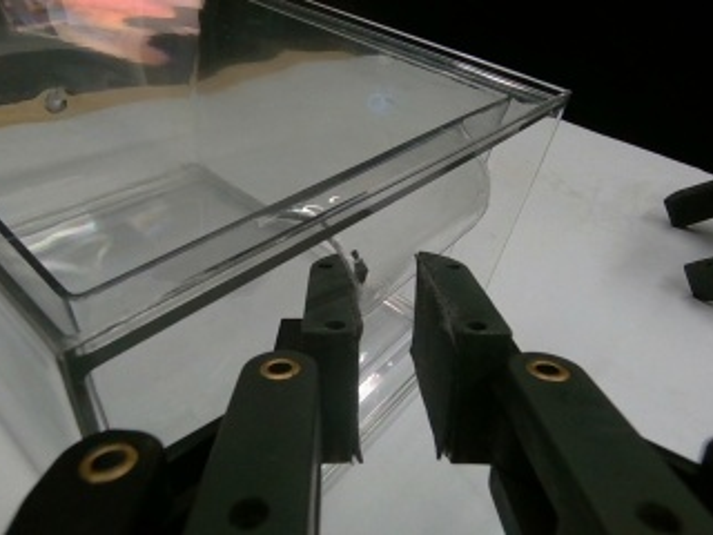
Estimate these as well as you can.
<question>How far would I have to move to get from pixel (272, 507) to pixel (604, 279) in a straight line? Measure in cm. Number only.</question>
<answer>27.6</answer>
<question>Determine the additional camera distance of pixel (542, 177) over pixel (604, 279). Measure in cm. Number only.</question>
<answer>9.2</answer>
<question>What depth does the camera see pixel (455, 375) at? Measure in cm. Number only.</question>
<answer>7.6</answer>
<question>Need depth of pixel (437, 475) from the camera. Measure in cm. Number only.</question>
<answer>16.7</answer>
<question>Where along the depth axis is pixel (177, 157), counting from the camera? Measure in cm. Number only.</question>
<answer>29.4</answer>
<question>Hey, which is nearer the camera, pixel (602, 281) or pixel (272, 507)?</question>
<answer>pixel (272, 507)</answer>
<question>Say how far pixel (542, 177) is from pixel (177, 157). Measure in cm. Number only.</question>
<answer>26.3</answer>
